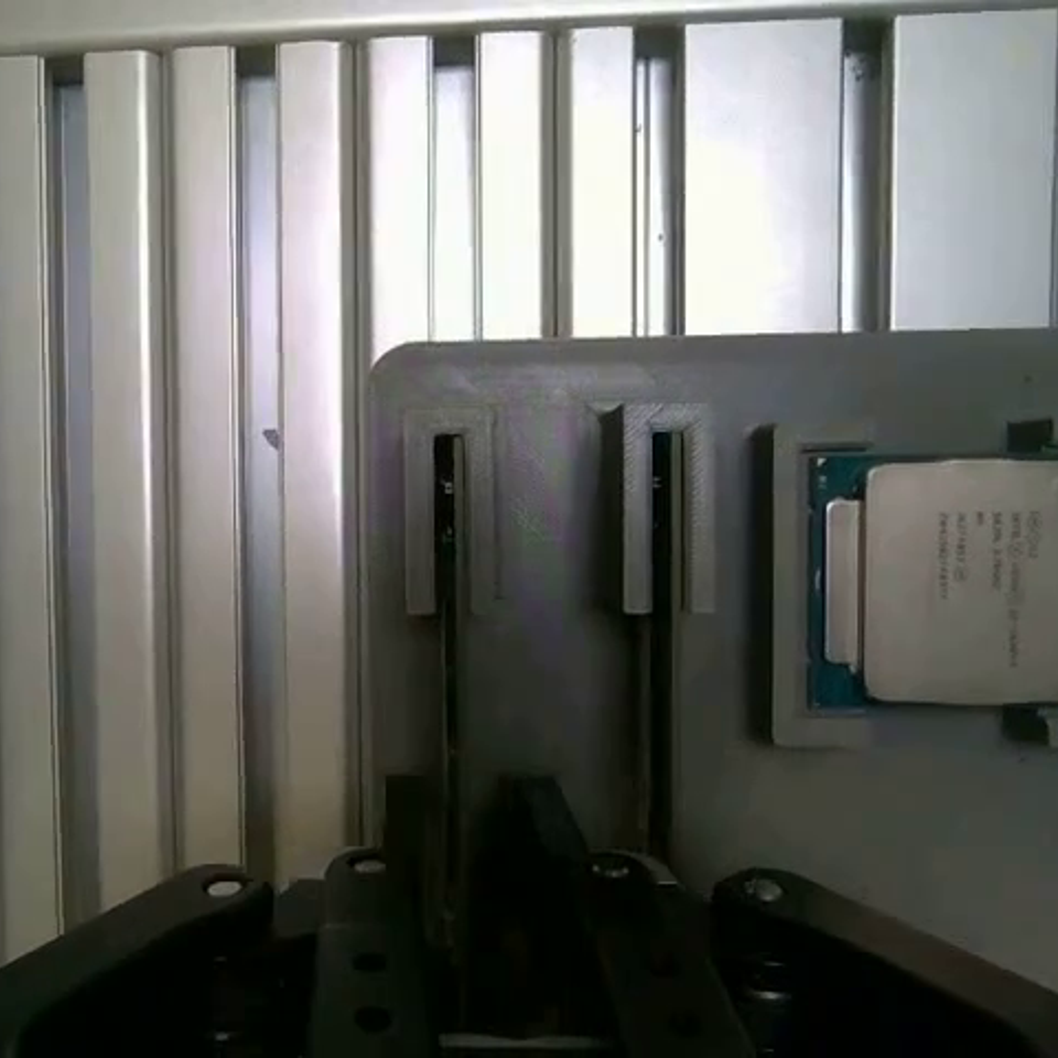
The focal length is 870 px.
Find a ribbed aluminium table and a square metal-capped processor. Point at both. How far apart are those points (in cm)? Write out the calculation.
Ribbed aluminium table: pixel (95, 441), depth ≈ 18.2 cm
Square metal-capped processor: pixel (979, 580), depth ≈ 14.8 cm
Difference across the image ≈ 16.6 cm
Depth difference = 18.2 − 14.8 = 3.4 cm
Straight-line distance = √(difference across the image² + depth difference²) = √(16.6² + 3.4²) = 16.9 cm
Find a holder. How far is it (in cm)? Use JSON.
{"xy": [558, 400], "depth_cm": 16.6}
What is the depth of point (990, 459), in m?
0.149
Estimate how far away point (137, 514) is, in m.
0.182
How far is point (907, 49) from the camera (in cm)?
16.7
